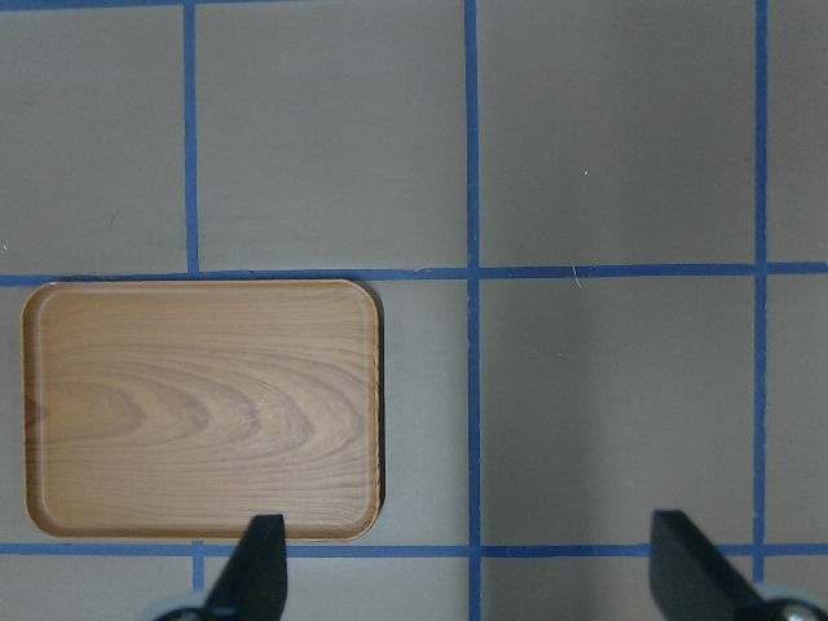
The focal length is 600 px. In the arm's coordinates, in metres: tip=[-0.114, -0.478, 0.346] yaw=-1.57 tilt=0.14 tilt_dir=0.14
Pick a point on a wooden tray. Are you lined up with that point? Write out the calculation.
Wooden tray: at (194, 408)
Where the gripper would land: (444, 390)
Error right in the image ≈ -0.218 m
Error up in the image ≈ -0.012 m
Image right, in the arm's axes = (cos(yaw), sin(yaw)) = (cos(-1.57), sin(-1.57)) = (0.001, -1.000)
Image up, in the arm's axes = (-sin(yaw), cos(yaw)) = (1.000, 0.001)
Move = error right · image right + error up · image up = -0.218 · (0.001, -1.000) + (-0.012) · (1.000, 0.001) = (-0.012, 0.218) m
Goal = tip + move = (-0.114, -0.478) + (-0.012, 0.218) = (-0.126, -0.260) m
Distance to move = √((-0.012)² + 0.218²) = 0.218 m
Lined up (within 0.02 m)? 0.218 ≥ 0.02, so no
